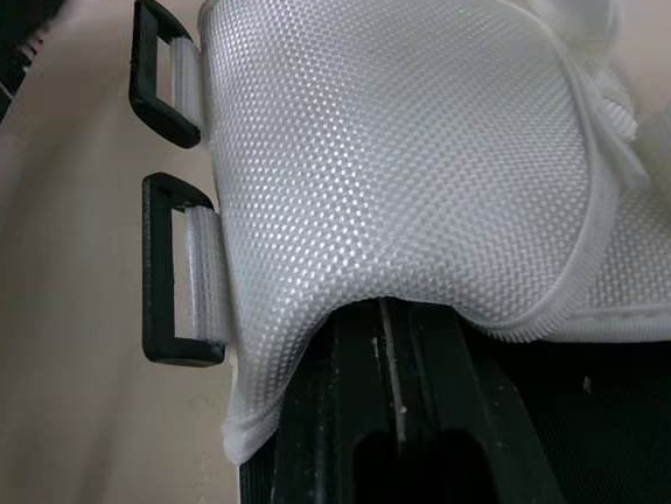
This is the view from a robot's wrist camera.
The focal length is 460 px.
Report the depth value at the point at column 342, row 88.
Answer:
8.4 cm
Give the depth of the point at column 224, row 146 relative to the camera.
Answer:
9.5 cm
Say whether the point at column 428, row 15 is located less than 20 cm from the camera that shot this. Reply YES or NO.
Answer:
YES
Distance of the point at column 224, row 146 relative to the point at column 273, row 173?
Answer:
2.0 cm
